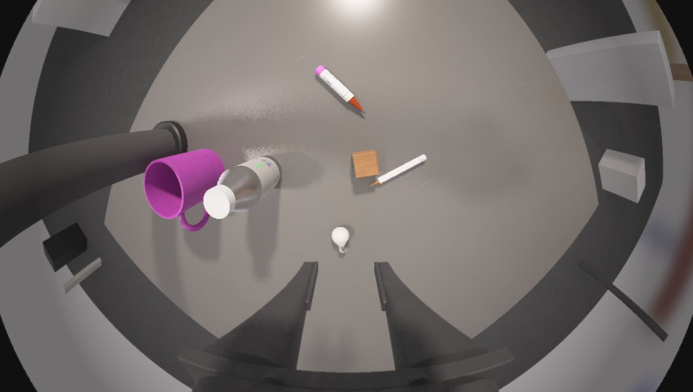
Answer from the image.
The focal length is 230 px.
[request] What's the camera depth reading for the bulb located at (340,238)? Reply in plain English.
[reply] In camera coordinates, the bulb located at (340,238) has a depth of 13.2 inches.
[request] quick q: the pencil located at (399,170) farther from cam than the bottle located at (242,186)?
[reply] Yes.
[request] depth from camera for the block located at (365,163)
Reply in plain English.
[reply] The block located at (365,163) sits 11.7 inches from the camera.
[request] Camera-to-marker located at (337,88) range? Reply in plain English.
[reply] Looking through the camera, the marker located at (337,88) is about 11.2 inches away.
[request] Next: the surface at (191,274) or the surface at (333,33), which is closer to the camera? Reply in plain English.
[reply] From the camera's viewpoint, the closer of the surface at (191,274) and the surface at (333,33) is the surface at (333,33).
